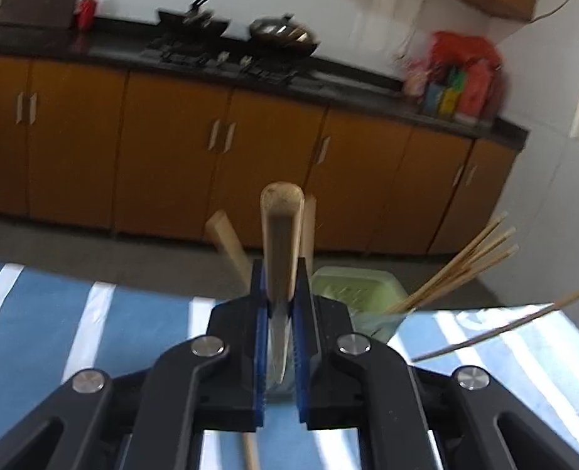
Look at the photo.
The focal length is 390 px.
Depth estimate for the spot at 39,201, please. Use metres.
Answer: 1.29
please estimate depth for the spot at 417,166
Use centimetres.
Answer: 162
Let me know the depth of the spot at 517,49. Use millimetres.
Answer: 1707
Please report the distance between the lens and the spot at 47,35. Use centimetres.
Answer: 118
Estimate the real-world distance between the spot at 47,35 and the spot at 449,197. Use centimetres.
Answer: 196
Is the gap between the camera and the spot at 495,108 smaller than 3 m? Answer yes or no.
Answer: yes
